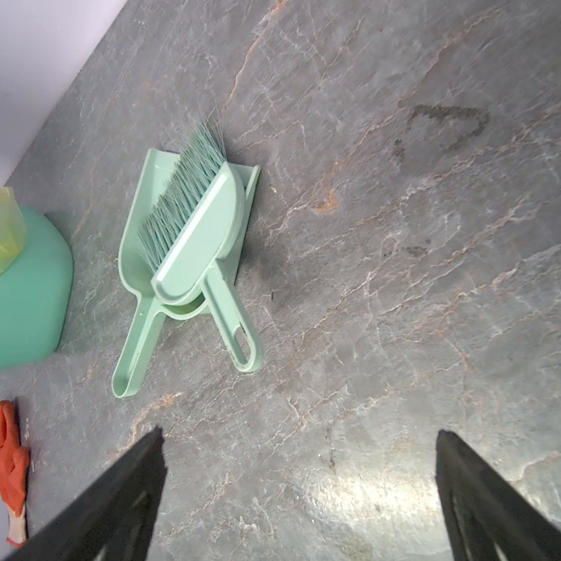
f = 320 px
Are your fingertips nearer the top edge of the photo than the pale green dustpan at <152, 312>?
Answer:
No.
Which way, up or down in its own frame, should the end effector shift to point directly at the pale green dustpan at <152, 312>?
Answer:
Down.
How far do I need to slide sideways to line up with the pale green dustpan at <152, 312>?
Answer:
12.8 centimetres left.
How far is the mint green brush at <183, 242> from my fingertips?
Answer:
20.5 centimetres.
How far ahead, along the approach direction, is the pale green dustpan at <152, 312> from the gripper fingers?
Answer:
17.3 centimetres.
